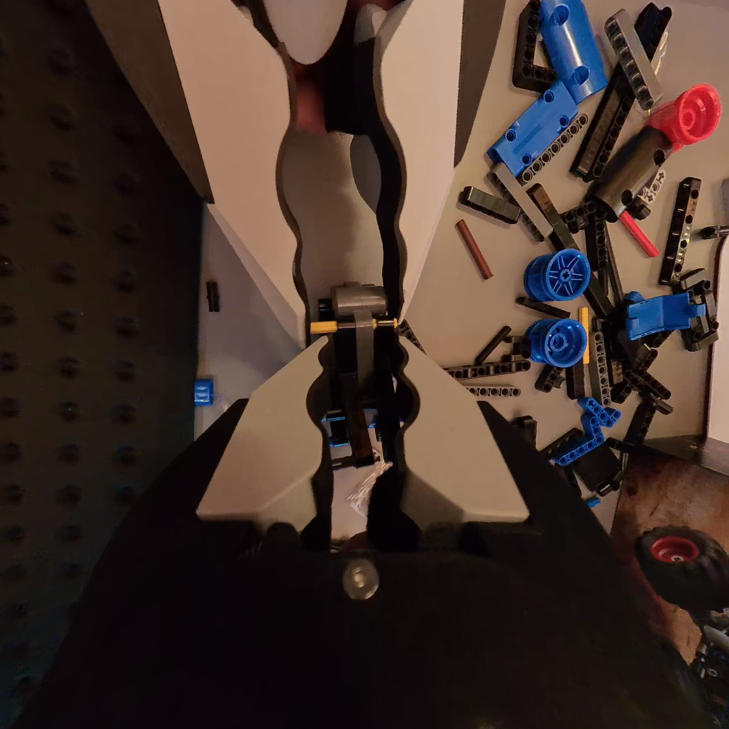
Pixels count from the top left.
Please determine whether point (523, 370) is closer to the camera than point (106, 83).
No.

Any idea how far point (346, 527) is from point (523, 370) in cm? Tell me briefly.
distance from point (346, 527) to point (523, 370) is roughly 15.7 cm

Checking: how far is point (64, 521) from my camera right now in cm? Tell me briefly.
Relative to the camera, point (64, 521) sits at a depth of 15.3 cm.

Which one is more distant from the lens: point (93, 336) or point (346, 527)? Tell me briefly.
Ranking point (93, 336) and point (346, 527) by depth, the farther comes out as point (346, 527).

